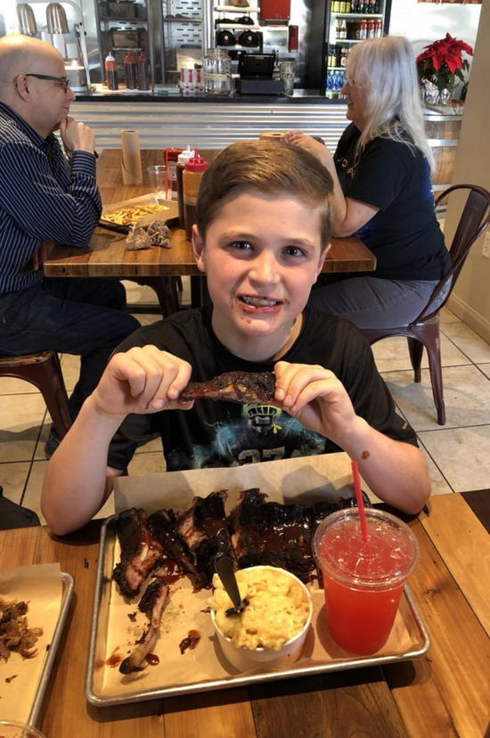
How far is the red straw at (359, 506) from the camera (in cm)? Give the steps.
Edges: (353, 461), (365, 543)
True span ≈ 12.7 cm
Apparent span = sqrt((365 - 353)^2 + (543 - 461)^2) = 83 px
Focal length ≈ 560 px
Depth = focal length * true span / apparent span = 560 * 12.7 / 83 = 85.7 cm
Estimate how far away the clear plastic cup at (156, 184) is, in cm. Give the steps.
Edges: (155, 165), (159, 200)
True span ≈ 16.8 cm
Apparent span = sqrt((159 - 155)^2 + (200 - 165)^2) = 35 px
Depth = focal length * true span / apparent span = 560 * 16.8 / 35 = 268.8 cm
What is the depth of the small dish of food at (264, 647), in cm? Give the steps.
Edges: (261, 566), (261, 669)
True span ≈ 14.3 cm
Apparent span = 669 - 566 = 103 px
Depth = focal length * true span / apparent span = 560 * 14.3 / 103 = 77.7 cm
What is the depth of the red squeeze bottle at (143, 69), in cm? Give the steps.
Edges: (142, 52), (143, 91)
True span ≈ 39.4 cm
Apparent span = sqrt((143 - 142)^2 + (91 - 52)^2) = 39 px
Depth = focal length * true span / apparent span = 560 * 39.4 / 39 = 565.7 cm
